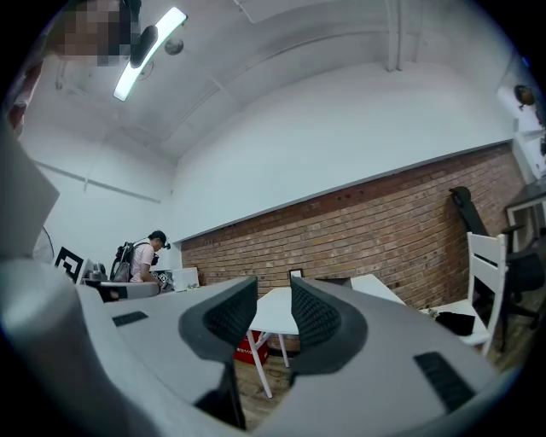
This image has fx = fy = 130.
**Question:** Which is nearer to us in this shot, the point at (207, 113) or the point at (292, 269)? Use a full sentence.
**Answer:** Of the point at (207, 113) and the point at (292, 269), the camera is closer to the point at (292, 269).

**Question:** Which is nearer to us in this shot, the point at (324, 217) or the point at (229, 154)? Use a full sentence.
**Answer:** Of the point at (324, 217) and the point at (229, 154), the camera is closer to the point at (324, 217).

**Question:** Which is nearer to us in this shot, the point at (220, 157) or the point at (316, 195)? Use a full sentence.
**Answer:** Of the point at (220, 157) and the point at (316, 195), the camera is closer to the point at (316, 195).

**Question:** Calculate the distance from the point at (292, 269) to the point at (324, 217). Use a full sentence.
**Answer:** The point at (324, 217) lies at a distance from the point at (292, 269) of about 0.508 m.

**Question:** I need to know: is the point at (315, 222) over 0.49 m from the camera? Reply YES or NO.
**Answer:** YES

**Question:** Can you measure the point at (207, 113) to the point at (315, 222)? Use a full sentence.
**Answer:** The actual distance between the point at (207, 113) and the point at (315, 222) is close to 2.210 m.

